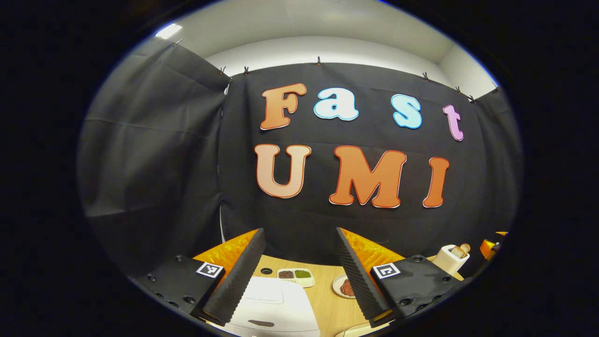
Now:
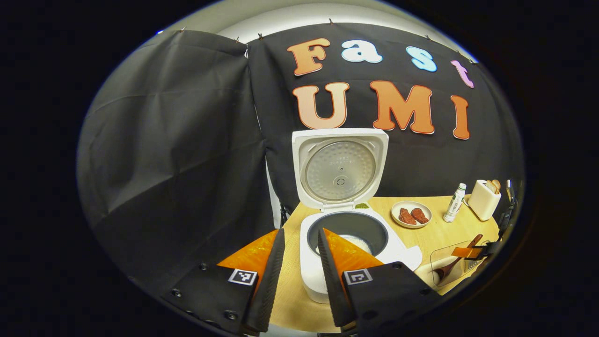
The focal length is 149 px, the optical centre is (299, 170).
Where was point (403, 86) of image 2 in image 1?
[373, 153]
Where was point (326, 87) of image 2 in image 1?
[287, 149]
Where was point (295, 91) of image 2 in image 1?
[256, 149]
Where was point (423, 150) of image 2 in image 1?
[384, 225]
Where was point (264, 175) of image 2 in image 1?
[216, 227]
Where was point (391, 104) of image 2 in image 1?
[354, 175]
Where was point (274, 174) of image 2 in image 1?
[227, 228]
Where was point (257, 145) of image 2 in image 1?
[211, 196]
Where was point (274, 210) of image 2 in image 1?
hidden
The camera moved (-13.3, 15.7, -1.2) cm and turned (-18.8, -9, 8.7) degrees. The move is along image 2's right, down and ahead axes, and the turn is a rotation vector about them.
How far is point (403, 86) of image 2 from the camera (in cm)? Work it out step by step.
In image 1: (373, 153)
Lens distortion: too large to triangulate
Depth by eye ≈ 51.8 cm
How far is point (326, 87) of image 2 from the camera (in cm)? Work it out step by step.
In image 1: (287, 149)
Lens distortion: too large to triangulate
Depth by eye ≈ 69.9 cm
